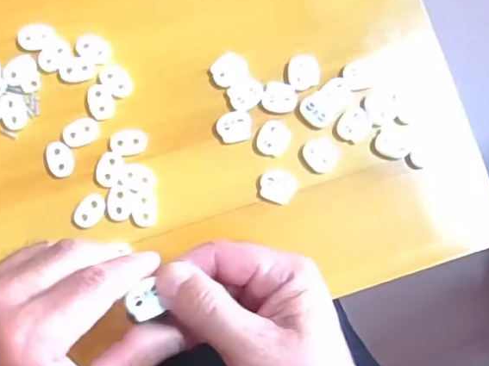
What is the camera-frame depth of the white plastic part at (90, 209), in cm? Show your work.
Edge pixels: (103, 196), (75, 227)
Physical span parallel to the image plane ≈ 2.6 cm
Span in the image = √((103 - 75)² + (227 - 196)²) = 42 px
Focal length ≈ 530 px
Depth = focal length × physical span / span in the image = 530 × 2.6 / 42 = 32.8 cm
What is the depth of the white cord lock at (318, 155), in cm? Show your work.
Edge pixels: (301, 155), (339, 155)
Physical span parallel to the image plane ≈ 2.5 cm
Span in the image = 339 - 301 = 38 px
Depth = focal length × physical span / span in the image = 530 × 2.5 / 38 = 34.9 cm
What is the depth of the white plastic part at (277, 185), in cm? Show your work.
Edge pixels: (257, 187), (298, 187)
Physical span parallel to the image plane ≈ 2.7 cm
Span in the image = 298 - 257 = 41 px
Depth = focal length × physical span / span in the image = 530 × 2.7 / 41 = 34.9 cm
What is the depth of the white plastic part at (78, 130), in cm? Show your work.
Edge pixels: (62, 132), (99, 132)
Physical span parallel to the image plane ≈ 2.4 cm
Span in the image = 99 - 62 = 37 px
Depth = focal length × physical span / span in the image = 530 × 2.4 / 37 = 34.4 cm
